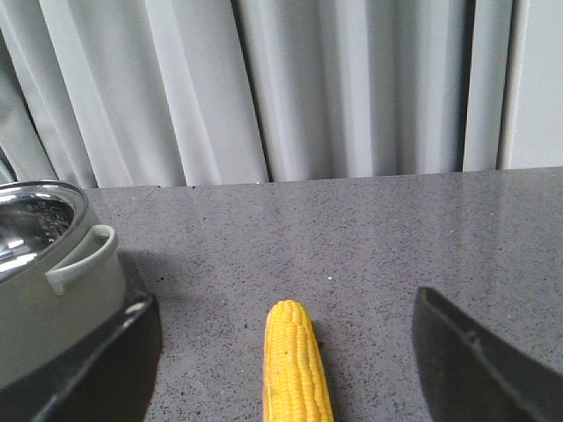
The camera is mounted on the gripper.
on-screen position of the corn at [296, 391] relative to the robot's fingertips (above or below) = below
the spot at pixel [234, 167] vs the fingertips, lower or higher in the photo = higher
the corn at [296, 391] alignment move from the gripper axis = right: 0.4 in; down: 6.3 in
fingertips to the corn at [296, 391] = 8.3 in
